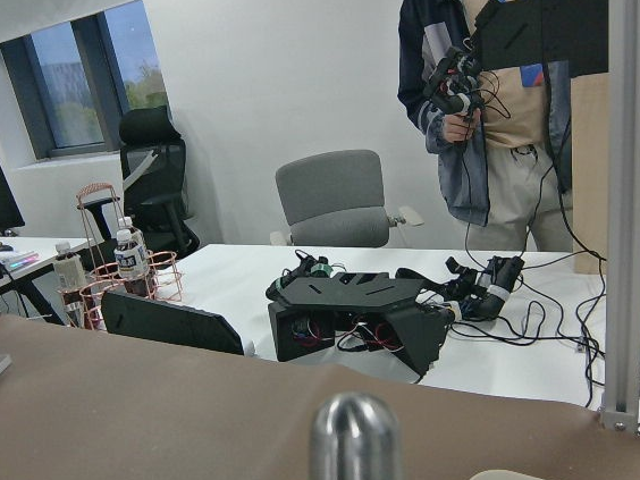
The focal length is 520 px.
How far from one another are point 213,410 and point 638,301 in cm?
49.7

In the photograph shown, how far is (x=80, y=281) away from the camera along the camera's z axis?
1.177 m

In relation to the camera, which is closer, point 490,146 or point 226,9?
point 490,146

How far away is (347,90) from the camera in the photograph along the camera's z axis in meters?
2.598

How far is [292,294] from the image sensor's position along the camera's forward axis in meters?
0.932

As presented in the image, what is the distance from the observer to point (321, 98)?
2.675 metres

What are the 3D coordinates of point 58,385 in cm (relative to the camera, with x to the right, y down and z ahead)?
(-40.4, 22.5, 80.2)

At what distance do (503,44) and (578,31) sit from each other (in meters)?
0.130

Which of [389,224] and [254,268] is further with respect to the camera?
[389,224]

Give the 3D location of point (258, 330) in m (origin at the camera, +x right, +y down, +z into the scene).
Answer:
(-0.128, 0.188, 1.083)

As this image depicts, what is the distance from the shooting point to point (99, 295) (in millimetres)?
1148

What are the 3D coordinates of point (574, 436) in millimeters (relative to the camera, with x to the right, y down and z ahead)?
(257, 198, 535)

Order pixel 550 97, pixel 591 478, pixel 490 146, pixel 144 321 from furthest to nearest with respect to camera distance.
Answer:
pixel 490 146 > pixel 550 97 > pixel 144 321 > pixel 591 478

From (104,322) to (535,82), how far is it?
47.36 inches

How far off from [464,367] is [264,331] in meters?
0.408

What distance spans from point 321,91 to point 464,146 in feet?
4.413

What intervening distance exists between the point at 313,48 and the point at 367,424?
2.669m

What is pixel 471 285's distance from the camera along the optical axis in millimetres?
1015

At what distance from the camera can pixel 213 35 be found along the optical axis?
2823 mm

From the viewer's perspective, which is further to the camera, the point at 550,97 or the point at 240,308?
the point at 550,97

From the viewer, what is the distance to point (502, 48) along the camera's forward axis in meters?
1.024

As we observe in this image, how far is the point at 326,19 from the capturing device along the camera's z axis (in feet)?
8.267

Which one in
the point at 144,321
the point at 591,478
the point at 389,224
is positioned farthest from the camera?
the point at 389,224
